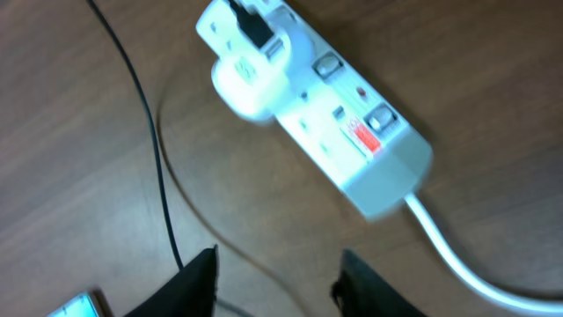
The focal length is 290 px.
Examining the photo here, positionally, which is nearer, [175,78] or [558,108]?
[558,108]

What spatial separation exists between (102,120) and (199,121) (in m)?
0.109

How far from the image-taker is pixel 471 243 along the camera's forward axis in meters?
0.197

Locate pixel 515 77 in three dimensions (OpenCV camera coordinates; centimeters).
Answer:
(16.5, -5.5, 19.6)

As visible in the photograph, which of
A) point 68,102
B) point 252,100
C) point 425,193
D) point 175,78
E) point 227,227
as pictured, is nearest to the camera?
point 252,100

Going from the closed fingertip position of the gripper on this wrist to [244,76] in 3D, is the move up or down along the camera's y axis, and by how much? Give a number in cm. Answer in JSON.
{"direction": "up", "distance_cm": 8.7}

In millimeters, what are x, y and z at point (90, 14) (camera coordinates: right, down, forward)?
(-198, -150, 296)

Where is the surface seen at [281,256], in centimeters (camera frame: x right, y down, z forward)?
(0.2, 8.0, 23.1)

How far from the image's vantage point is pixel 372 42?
223 mm

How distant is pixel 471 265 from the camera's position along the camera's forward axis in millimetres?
197

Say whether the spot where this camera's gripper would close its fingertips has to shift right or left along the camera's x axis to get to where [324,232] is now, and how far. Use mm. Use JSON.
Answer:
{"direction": "right", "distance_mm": 36}

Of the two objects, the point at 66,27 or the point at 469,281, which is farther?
the point at 66,27

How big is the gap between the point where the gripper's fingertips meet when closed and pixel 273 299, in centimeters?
15.8

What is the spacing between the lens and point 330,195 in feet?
0.735

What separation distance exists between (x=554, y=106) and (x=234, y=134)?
0.231m

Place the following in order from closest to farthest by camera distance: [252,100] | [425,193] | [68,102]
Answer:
[252,100]
[425,193]
[68,102]

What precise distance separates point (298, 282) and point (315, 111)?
13.4cm

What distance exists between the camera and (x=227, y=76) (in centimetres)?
18.9

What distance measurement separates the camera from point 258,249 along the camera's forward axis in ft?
0.776

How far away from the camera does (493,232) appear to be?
0.194 metres

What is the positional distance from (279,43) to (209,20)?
0.276 ft

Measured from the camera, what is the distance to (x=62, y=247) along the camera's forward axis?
0.289m

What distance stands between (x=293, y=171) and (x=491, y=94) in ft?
0.500

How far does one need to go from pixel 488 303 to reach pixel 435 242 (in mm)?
54

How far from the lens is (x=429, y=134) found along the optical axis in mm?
208

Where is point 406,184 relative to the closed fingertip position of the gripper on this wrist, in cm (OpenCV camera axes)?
(8.5, -1.7, 9.3)
